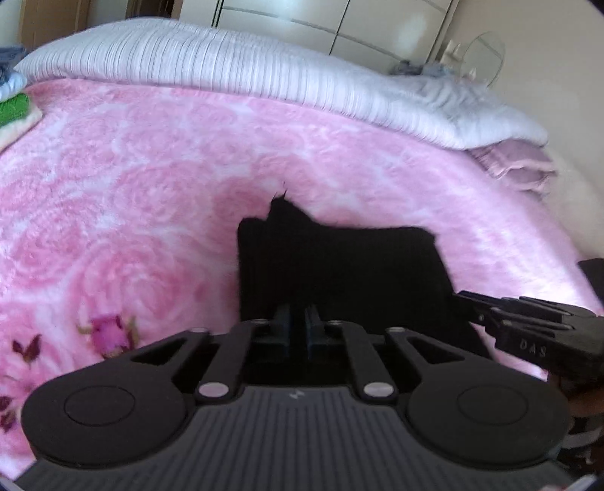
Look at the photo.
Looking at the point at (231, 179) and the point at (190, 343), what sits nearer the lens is the point at (190, 343).
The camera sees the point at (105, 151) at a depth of 32.4 cm.
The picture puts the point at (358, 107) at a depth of 68.9 cm.
